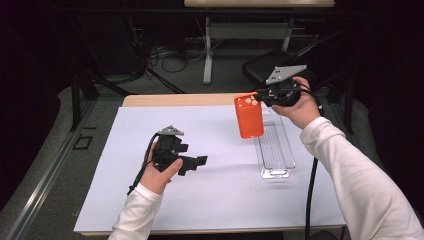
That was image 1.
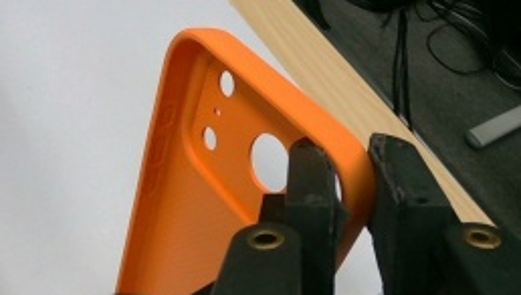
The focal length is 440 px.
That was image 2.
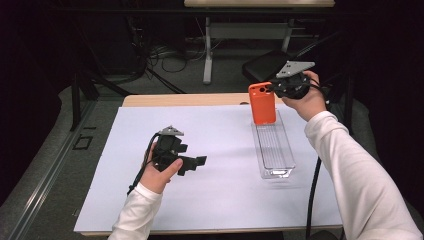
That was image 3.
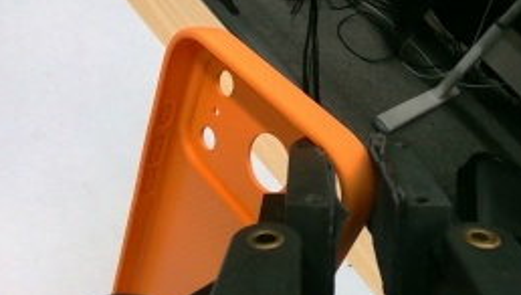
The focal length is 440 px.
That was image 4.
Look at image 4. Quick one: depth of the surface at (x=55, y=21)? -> approximately 42.5cm
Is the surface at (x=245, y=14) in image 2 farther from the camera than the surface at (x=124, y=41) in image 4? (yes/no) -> yes
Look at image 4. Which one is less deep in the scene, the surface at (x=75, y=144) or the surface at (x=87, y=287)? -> the surface at (x=87, y=287)
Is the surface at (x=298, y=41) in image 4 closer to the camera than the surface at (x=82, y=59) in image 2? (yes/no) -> no
